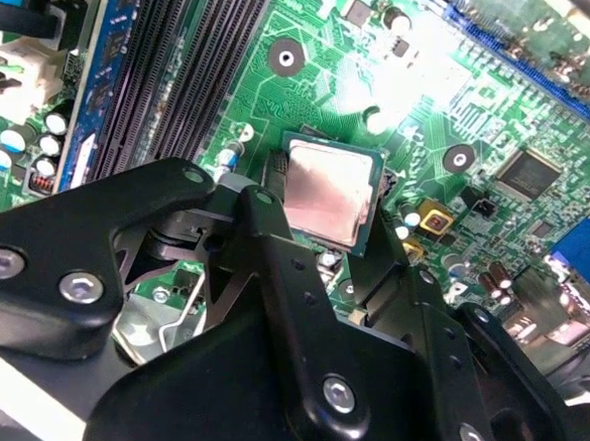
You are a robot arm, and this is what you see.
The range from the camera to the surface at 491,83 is 13.7 centimetres.
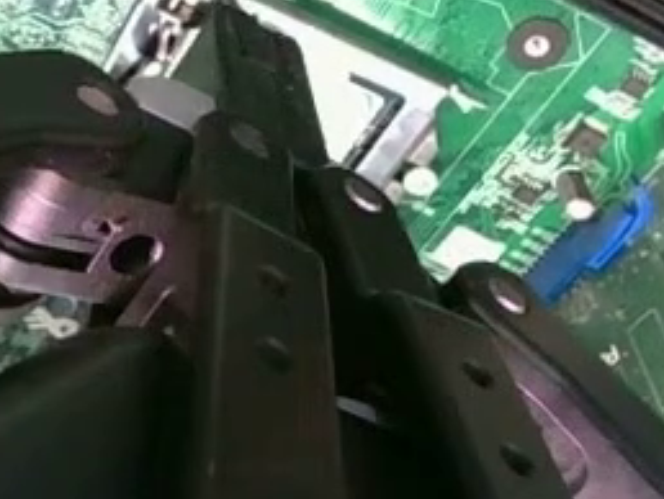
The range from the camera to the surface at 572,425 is 11.5 centimetres.
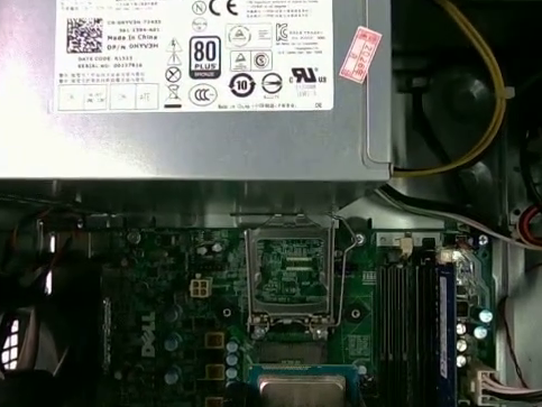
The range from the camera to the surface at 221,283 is 25.7 centimetres.
